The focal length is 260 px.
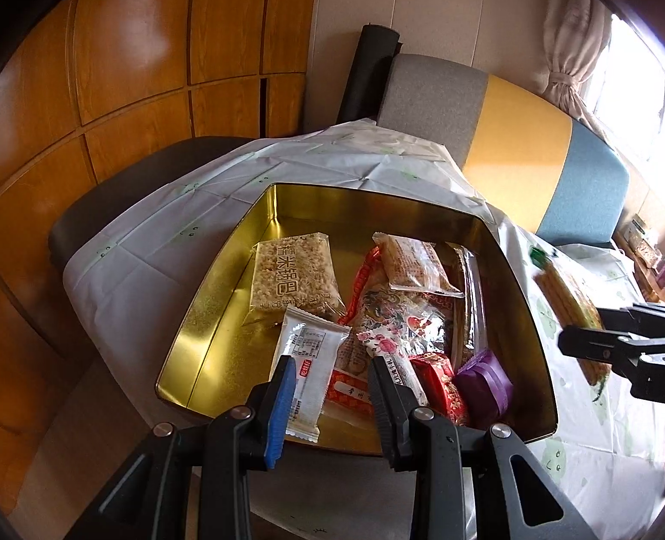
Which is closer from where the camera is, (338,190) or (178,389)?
(178,389)

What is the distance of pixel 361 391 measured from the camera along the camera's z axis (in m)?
0.169

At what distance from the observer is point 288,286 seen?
217 mm

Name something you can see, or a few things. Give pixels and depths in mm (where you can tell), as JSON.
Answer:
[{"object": "white packet", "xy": [311, 358], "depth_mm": 169}, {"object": "dark chair", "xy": [131, 196], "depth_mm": 392}, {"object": "cracker packet", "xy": [564, 294]}, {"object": "floral packet", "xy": [382, 348], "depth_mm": 177}, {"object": "gold tin", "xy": [212, 303], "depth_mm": 202}]

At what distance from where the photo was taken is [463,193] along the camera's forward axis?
1.606ft

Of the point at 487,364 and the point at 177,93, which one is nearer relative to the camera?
the point at 487,364

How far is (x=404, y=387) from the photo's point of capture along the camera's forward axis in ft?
0.296

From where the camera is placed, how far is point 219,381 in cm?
17.8

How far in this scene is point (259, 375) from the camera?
0.186 m

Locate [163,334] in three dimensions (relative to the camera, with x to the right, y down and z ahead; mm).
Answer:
(-157, 56, 203)

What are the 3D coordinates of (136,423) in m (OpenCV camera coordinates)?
(-0.162, 0.121, 0.143)

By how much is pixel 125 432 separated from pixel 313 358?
0.177 m

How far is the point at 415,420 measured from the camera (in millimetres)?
70

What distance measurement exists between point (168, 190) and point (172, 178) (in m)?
0.067

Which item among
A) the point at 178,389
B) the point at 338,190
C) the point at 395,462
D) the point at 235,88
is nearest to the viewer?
the point at 395,462

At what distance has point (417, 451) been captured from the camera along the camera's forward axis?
0.061 m

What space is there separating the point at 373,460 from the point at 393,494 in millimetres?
31

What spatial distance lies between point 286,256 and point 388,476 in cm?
20.8
